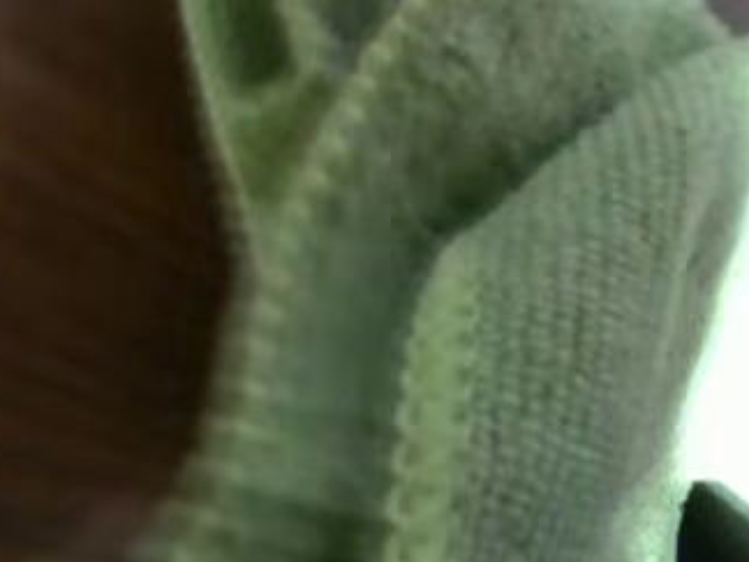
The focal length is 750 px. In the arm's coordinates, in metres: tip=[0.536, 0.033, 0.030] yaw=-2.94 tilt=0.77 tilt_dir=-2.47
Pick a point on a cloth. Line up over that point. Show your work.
Cloth: at (523, 158)
Spot straight below the gripper: (463, 517)
Gap right in the image ≈ 0.019 m
Gap up in the image ≈ 0.045 m
Image right, in the arm's axes = (cos(yaw), sin(yaw)) = (cos(-2.94), sin(-2.94)) = (-0.980, -0.200)
Image up, in the arm's axes = (-sin(yaw), cos(yaw)) = (0.200, -0.980)
Move = gap right × image right + gap up × image up = 0.019 × (-0.980, -0.200) + 0.045 × (0.200, -0.980) = (-0.010, -0.048) m
New position = tip + move = (0.536, 0.033) + (-0.010, -0.048) = (0.526, -0.015) m
Length of the move = √((-0.010)² + (-0.048)²) = 0.049 m
Lined up before moving (within 0.02 m)? 0.049 ≥ 0.02, so no
